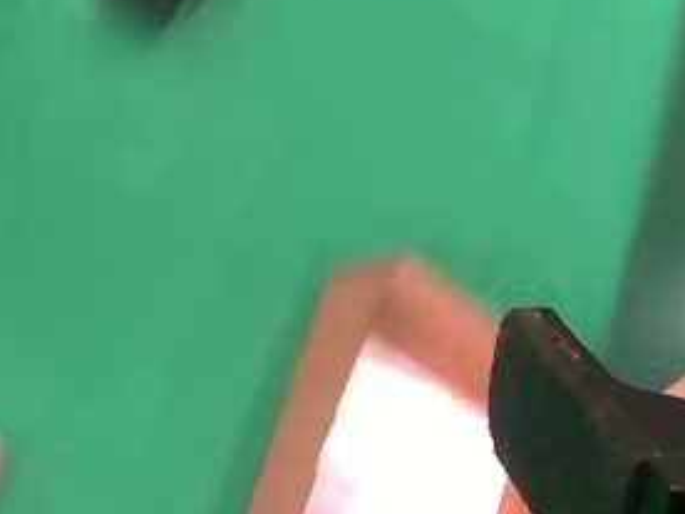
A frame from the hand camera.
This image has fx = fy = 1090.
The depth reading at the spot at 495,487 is 0.646 metres.
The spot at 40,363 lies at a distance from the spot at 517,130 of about 0.368 metres.
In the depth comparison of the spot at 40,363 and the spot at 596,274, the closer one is the spot at 40,363.
